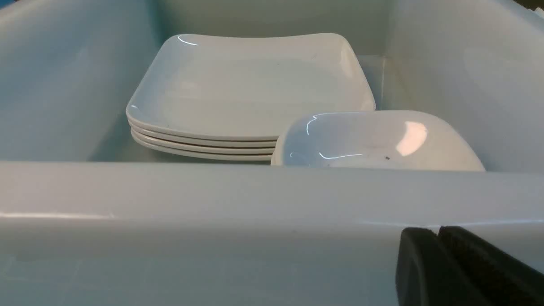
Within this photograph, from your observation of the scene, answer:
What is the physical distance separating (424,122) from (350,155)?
0.189ft

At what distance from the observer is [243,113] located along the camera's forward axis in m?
0.397

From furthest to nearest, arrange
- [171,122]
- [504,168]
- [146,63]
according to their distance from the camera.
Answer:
[146,63], [171,122], [504,168]

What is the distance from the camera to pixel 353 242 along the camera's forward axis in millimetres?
124

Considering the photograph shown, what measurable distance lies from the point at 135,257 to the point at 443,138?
0.215m

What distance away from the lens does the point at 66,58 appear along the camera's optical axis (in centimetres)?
35.9

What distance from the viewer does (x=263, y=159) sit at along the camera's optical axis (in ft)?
1.165

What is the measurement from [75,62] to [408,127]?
295 mm

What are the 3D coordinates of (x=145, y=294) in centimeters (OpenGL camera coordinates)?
(-4.5, -5.0, -14.4)

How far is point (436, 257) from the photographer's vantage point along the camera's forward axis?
0.098 m

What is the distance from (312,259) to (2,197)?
0.340 feet

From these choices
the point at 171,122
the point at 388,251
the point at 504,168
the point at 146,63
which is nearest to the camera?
the point at 388,251

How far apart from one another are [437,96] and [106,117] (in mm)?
337

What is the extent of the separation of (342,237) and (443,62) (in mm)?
320

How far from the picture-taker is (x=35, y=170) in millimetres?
144

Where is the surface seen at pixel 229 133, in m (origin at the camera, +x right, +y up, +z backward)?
(-0.038, 0.018, -0.363)

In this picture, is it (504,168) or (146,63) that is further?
(146,63)

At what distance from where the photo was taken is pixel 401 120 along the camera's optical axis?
0.292 meters

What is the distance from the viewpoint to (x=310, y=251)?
0.127m

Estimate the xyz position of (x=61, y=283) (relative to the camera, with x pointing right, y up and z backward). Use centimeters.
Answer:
(-7.4, -4.6, -14.4)

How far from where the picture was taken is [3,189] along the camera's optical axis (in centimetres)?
13.7

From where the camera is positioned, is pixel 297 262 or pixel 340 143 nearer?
pixel 297 262
